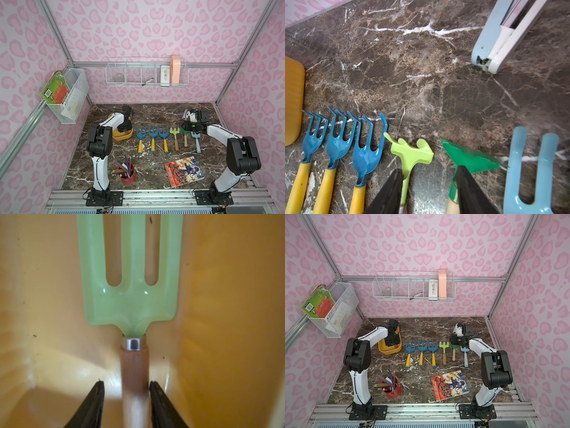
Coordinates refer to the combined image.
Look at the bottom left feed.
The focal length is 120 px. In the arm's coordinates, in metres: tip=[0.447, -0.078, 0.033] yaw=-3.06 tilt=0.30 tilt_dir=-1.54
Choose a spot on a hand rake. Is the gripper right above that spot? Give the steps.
Hand rake: pixel (131, 305)
Spot straight below the gripper: (127, 388)
Offset right in the picture: about 0.003 m
Offset up in the picture: about 0.061 m
Picture right, in the arm's axes = (cos(yaw), sin(yaw)) = (cos(-3.06), sin(-3.06)) = (-0.997, -0.082)
Picture up, in the arm's axes = (-sin(yaw), cos(yaw)) = (0.082, -0.997)
Move = offset right * picture right + offset up * picture up = 0.003 * (-0.997, -0.082) + 0.061 * (0.082, -0.997) = (0.002, -0.061) m
Goal = tip + move = (0.447, -0.078) + (0.002, -0.061) = (0.449, -0.139) m
Distance to move = sqrt(0.002^2 + (-0.061)^2) = 0.061 m
Lined up (within 0.02 m)? 0.061 >= 0.02, so no
